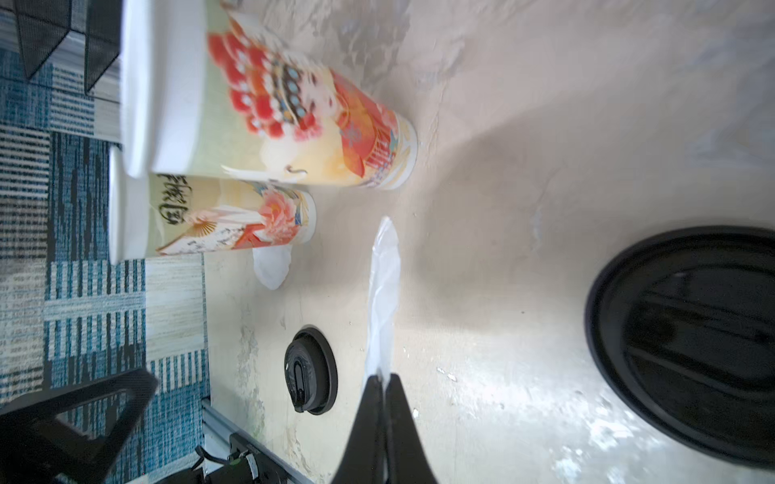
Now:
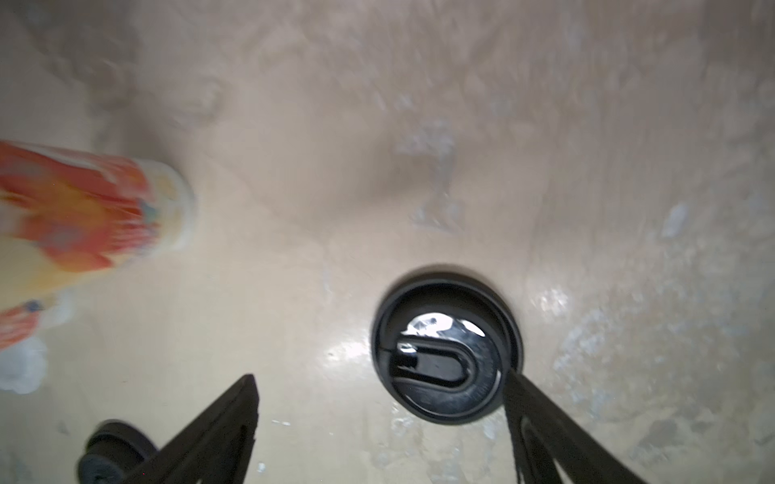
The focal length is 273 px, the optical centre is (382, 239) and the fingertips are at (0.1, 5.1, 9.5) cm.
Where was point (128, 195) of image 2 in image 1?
[385, 123]
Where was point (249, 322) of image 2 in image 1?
[439, 262]
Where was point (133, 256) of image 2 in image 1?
[374, 175]
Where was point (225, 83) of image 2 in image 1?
[471, 38]
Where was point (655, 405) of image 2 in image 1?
out of view
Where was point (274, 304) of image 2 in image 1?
[469, 247]
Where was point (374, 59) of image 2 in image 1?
out of view
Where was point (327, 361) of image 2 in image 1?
[516, 318]
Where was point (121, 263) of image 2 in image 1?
[366, 178]
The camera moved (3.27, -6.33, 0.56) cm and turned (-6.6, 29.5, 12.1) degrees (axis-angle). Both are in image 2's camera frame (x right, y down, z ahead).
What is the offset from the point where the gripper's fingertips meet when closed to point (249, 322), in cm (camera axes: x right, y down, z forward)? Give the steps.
In image 1: (439, 262)
Lens distortion: small
Without the rotation = (439, 262) rotated by (6.6, -29.5, -12.1) degrees = (296, 233)
Parallax in y = 233 - 322 = -89 px
Pixels from centre = 233 - 239 = -6 px
Depth = (focal length * move down - pixels from centre * move ahead) / parallax = (273 * (-6.33) - (-6) * 0.56) / (-89) = (-1728.09 - (-3.36)) / (-89) = -1724.73 / (-89) = 19.4 cm
Right of the camera: about -9.5 cm
Down from the camera: about 5.5 cm
From the fingertips = (right, down, depth) - fingertips = (-9.5, 5.5, 19.4) - (0.1, 5.1, 9.5) = (-9.6, 0.4, 9.9) cm
Between the fingers? no
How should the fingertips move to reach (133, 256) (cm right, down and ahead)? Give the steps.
In image 1: (374, 175)
Lens distortion: small
Without the rotation = (374, 175) rotated by (6.6, -29.5, -12.1) degrees = (192, 146)
Parallax in y = 146 - 256 = -110 px
Pixels from centre = 146 - 239 = -93 px
Depth = (focal length * move down - pixels from centre * move ahead) / parallax = (273 * (-6.33) - (-93) * 0.56) / (-110) = (-1728.09 - (-52.08)) / (-110) = -1676.01 / (-110) = 15.2 cm
Right of the camera = (x - centre x) * depth / focal length = (133 - 382) * 15.2 / 273 = -13.9 cm
Down from the camera = (y - centre y) * depth / focal length = (256 - 239) * 15.2 / 273 = 0.9 cm
From the fingertips = (right, down, depth) - fingertips = (-13.9, 0.9, 15.2) - (0.1, 5.1, 9.5) = (-14.0, -4.2, 5.7) cm
Between the fingers? no
